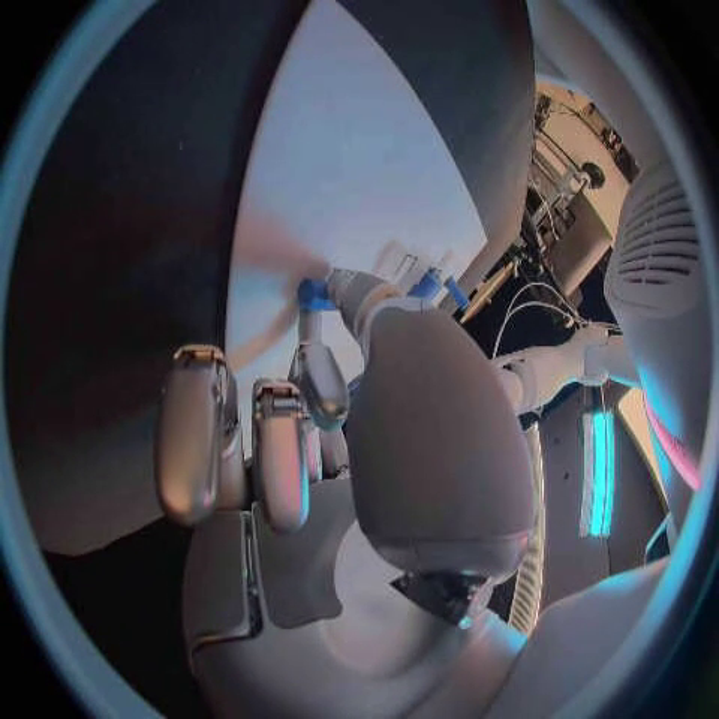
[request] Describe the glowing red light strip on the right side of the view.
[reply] The glowing strip on the right is cyan, not red.
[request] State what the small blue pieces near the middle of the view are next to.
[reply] The small blue pieces are next to a pale, white-looking surface, just beyond the robot hand.
[request] Estimate the distance that separates the spot at pixel [369, 159] and the point at pixel [360, 167]. [cm]
[reply] ~0.5 cm
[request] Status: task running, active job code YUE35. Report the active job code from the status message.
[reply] The active job code is YUE35.
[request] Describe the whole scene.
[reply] A grey robotic hand with metallic fingertips fills the middle of a round, fisheye-style view. Beyond it are a pale surface with some small blue pieces and large dark areas. On the right are a vented white shell, a glowing strip, and cluttered equipment with cables.
[request] Depth check: which is nearer the camera, the spot at pixel [357, 240] or the spot at pixel [369, 159]?
[reply] the spot at pixel [369, 159]
